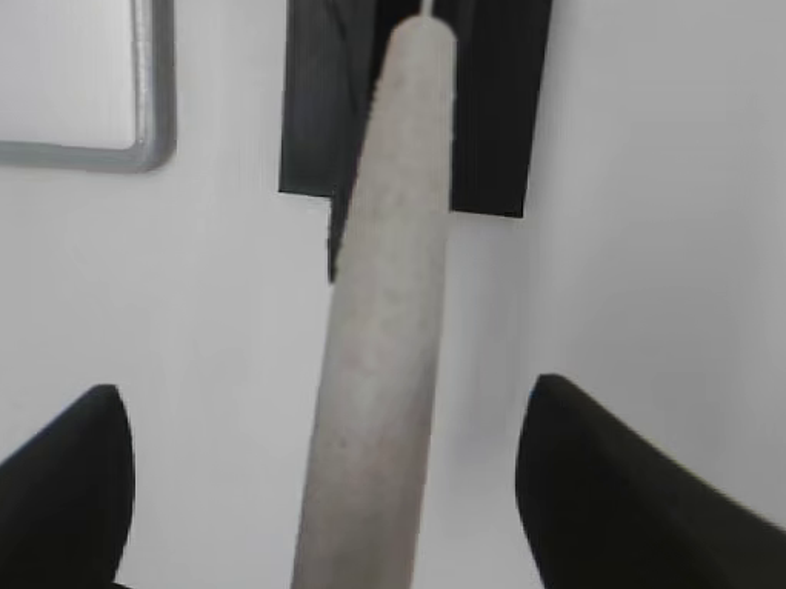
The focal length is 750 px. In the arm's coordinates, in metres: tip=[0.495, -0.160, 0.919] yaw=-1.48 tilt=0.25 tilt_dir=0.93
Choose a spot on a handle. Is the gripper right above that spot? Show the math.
Handle: pixel (377, 326)
Where the gripper would land: (328, 441)
Error right in the image ≈ 0.009 m
Error up in the image ≈ 0.023 m
Image right, in the arm's axes = (cos(yaw), sin(yaw)) = (cos(-1.48), sin(-1.48)) = (0.091, -0.996)
Image up, in the arm's axes = (-sin(yaw), cos(yaw)) = (0.996, 0.091)
Move = error right × image right + error up × image up = 0.009 × (0.091, -0.996) + 0.023 × (0.996, 0.091) = (0.024, -0.007) m
Goal = tip + move = (0.495, -0.160) + (0.024, -0.007) = (0.519, -0.167) m
Length of the move = √(0.024² + (-0.007)²) = 0.025 m
Lined up (within 0.02 m)? 0.025 ≥ 0.02, so no
